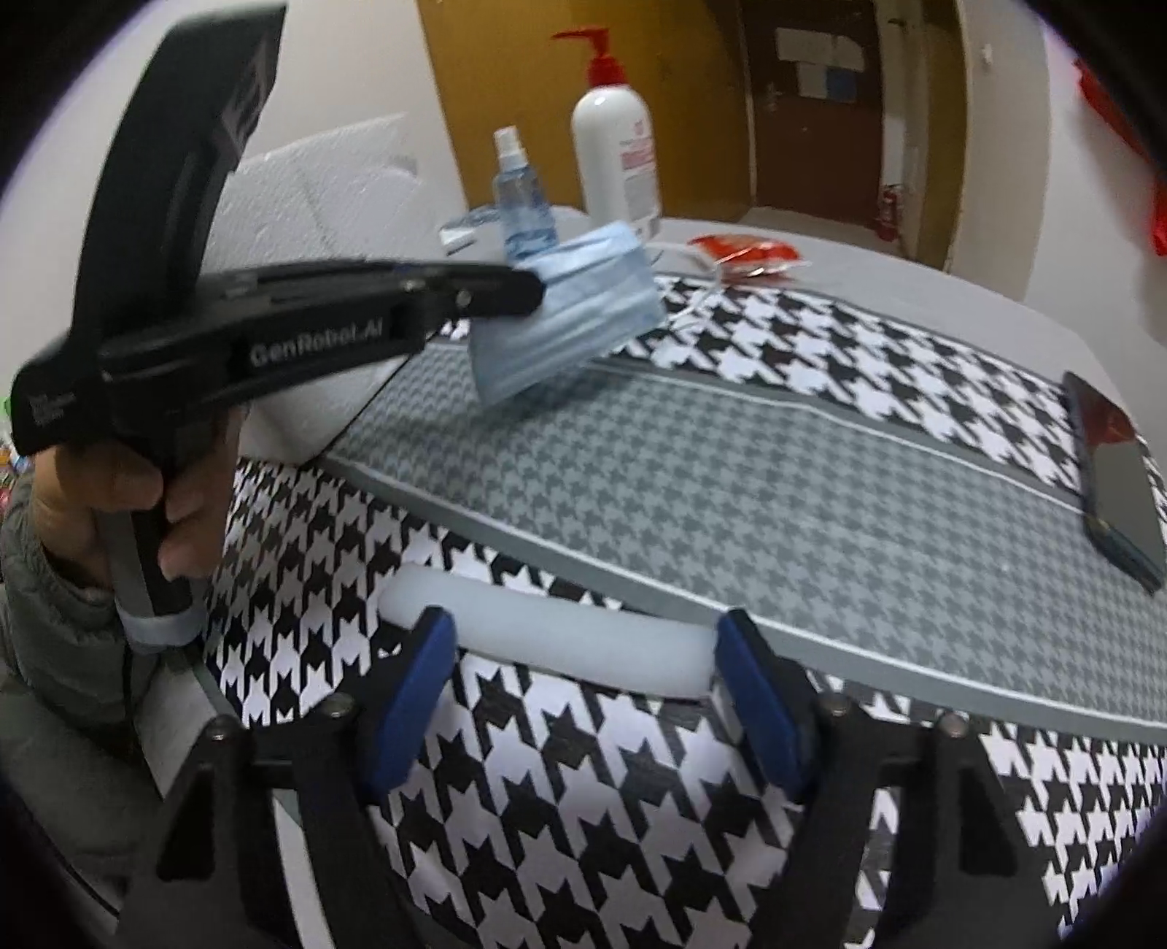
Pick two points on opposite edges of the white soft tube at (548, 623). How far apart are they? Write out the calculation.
Real size ≈ 2.1 cm
Edge pixels: (539, 668), (554, 598)
Size in pixels = √((554 − 539)² + (668 − 598)²) = 72 px
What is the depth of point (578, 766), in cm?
10.6
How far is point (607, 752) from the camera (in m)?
0.108
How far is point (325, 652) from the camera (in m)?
0.139
